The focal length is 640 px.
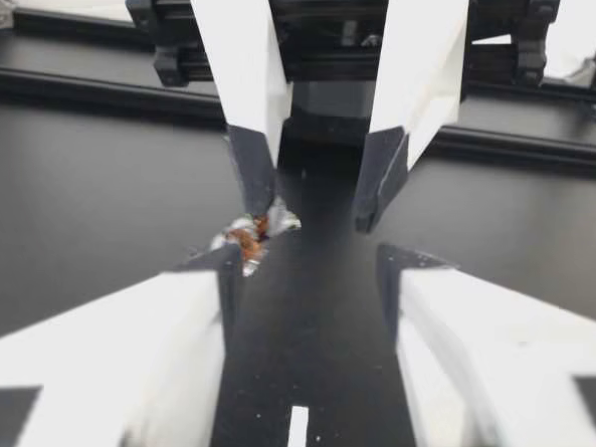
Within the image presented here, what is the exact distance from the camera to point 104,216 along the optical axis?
0.494 m

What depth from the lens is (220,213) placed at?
0.510 metres

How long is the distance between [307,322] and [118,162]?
242mm

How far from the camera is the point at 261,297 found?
435 mm

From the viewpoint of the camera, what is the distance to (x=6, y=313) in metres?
0.406

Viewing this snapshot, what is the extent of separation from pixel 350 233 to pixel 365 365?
5.24 inches

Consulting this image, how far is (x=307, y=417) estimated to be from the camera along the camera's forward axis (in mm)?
360

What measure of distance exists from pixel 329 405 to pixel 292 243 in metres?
0.149

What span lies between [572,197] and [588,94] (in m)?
0.238

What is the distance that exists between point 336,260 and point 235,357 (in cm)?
11.8

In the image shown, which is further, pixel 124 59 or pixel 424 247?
pixel 124 59

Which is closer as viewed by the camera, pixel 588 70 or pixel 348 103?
pixel 348 103

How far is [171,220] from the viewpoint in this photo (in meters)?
0.497

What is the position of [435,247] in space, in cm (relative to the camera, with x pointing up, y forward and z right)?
(-1.9, 49.6, 10.7)

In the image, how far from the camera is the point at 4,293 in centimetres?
42.0

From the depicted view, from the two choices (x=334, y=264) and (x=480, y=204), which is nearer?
(x=334, y=264)

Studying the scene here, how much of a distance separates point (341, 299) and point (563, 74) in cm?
50.2

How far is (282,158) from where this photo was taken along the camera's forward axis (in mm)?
585

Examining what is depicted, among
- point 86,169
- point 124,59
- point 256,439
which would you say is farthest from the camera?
point 124,59

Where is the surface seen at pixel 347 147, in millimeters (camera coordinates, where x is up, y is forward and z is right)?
(73, 608, 47)

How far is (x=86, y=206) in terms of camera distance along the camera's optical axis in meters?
0.502

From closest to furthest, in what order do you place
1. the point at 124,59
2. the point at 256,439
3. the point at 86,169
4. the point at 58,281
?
1. the point at 256,439
2. the point at 58,281
3. the point at 86,169
4. the point at 124,59

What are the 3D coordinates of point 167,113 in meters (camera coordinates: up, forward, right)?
(0.109, 0.637, -0.128)
